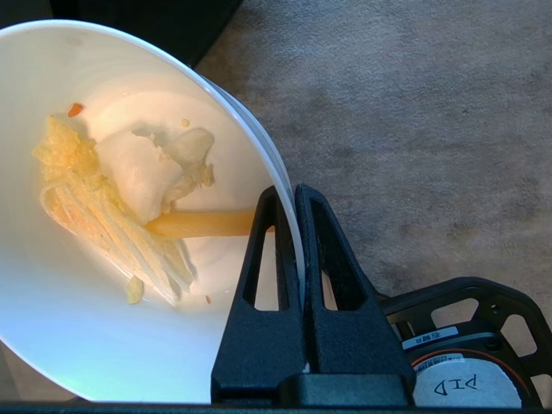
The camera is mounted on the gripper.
grey carpet visible?
yes
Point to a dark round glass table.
I'd need a view that shows the dark round glass table, and this one doesn't.
